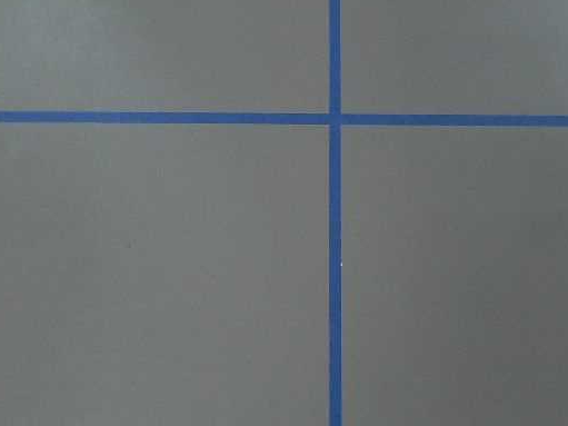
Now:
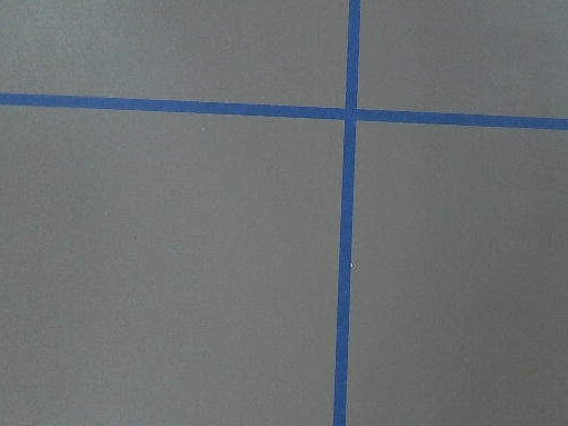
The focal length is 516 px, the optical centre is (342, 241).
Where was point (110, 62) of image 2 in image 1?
[101, 78]
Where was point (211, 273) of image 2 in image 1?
[204, 277]
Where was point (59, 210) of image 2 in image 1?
[54, 222]
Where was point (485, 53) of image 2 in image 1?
[462, 56]
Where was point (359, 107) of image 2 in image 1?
[343, 112]
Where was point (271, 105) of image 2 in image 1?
[258, 113]
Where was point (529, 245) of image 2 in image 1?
[514, 238]
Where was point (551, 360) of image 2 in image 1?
[542, 350]
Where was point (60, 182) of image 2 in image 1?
[54, 195]
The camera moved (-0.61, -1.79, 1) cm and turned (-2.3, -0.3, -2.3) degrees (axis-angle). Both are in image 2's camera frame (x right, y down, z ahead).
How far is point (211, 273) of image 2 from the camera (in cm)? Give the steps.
In image 1: (204, 277)
Lens distortion: small
Corrected for the turn = (204, 277) rotated by (2.3, 0.3, 2.3) degrees = (206, 251)
Parallax in y = 251 - 273 = -22 px
Pixels from centre = 251 - 241 = 10 px
Depth = (focal length * move down - pixels from centre * move ahead) / parallax = (516 * (-1.79) - 10 * 1) / (-22) = (-923.64 - 10) / (-22) = -933.64 / (-22) = 42.4 cm
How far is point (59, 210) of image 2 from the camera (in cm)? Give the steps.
In image 1: (54, 222)
Lens distortion: small
Corrected for the turn = (54, 222) rotated by (2.3, 0.3, 2.3) degrees = (58, 190)
Parallax in y = 190 - 210 = -20 px
Pixels from centre = 190 - 241 = -51 px
Depth = (focal length * move down - pixels from centre * move ahead) / parallax = (516 * (-1.79) - (-51) * 1) / (-20) = (-923.64 - (-51)) / (-20) = -872.64 / (-20) = 43.6 cm
